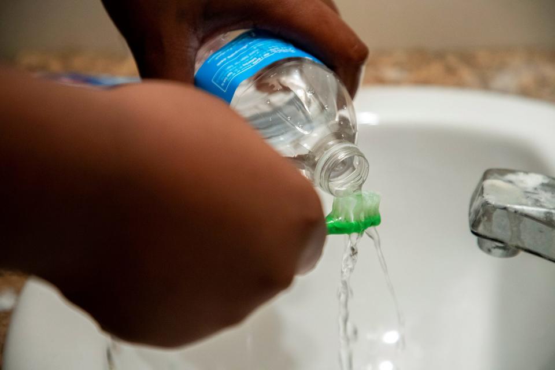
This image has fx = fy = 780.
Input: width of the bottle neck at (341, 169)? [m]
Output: 0.026m
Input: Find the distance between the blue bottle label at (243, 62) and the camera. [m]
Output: 0.373m
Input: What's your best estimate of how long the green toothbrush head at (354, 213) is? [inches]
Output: 1.1in
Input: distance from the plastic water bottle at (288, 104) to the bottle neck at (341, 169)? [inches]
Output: 1.8in
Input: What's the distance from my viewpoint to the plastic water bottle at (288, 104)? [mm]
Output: 401mm
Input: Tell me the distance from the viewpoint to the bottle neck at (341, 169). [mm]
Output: 383mm
